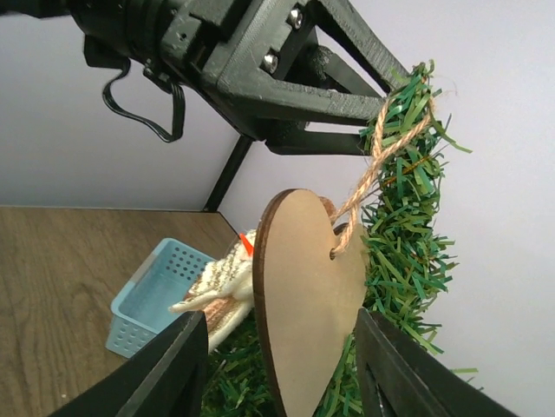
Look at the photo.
deeper object, pixel (14, 88) vs pixel (122, 208)	Pixel (122, 208).
pixel (66, 184) depth (from camera)	73.0 cm.
distance pixel (121, 300) to pixel (29, 153)	39.2 cm.
pixel (121, 300) camera range	46.4 cm.
3D dist pixel (66, 184) to pixel (122, 208)	15.5 cm.
estimated depth of pixel (29, 153)	64.3 cm.
